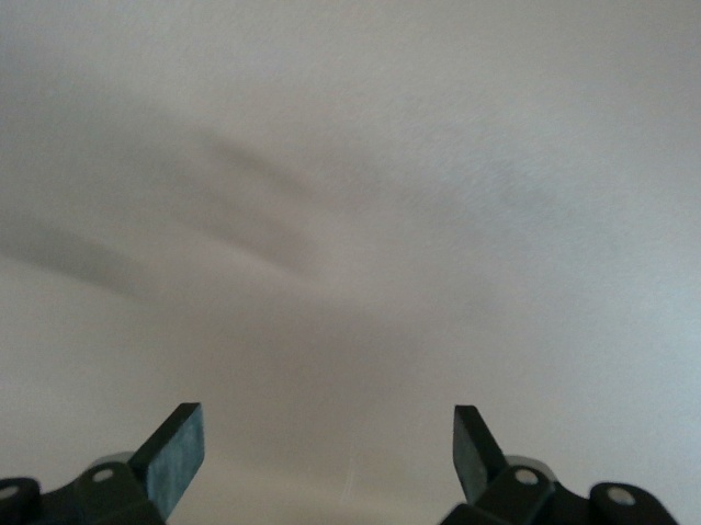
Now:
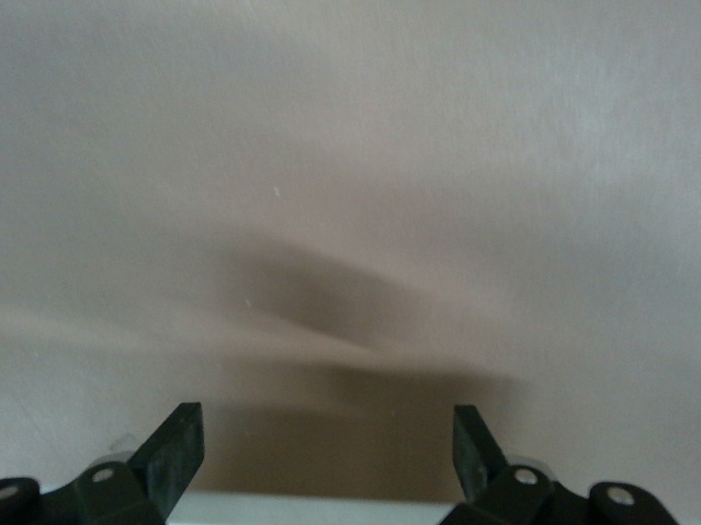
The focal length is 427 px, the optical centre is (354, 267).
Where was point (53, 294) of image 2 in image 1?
out of view
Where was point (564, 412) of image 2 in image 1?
out of view
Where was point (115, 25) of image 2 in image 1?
[232, 481]
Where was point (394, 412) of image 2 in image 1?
out of view
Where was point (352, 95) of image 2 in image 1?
[355, 499]
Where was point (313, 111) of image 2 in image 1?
[333, 505]
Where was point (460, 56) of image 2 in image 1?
[410, 484]
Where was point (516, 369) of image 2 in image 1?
out of view
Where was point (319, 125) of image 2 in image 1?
[335, 509]
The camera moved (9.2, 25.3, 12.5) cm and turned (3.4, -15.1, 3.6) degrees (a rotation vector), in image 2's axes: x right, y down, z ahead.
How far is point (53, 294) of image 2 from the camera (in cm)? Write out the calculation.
Same point in image 1: out of view, so can't triangulate
Depth ~ 20.5 cm
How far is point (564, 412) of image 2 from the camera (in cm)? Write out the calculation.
Same point in image 1: out of view, so can't triangulate
Depth ~ 22.0 cm
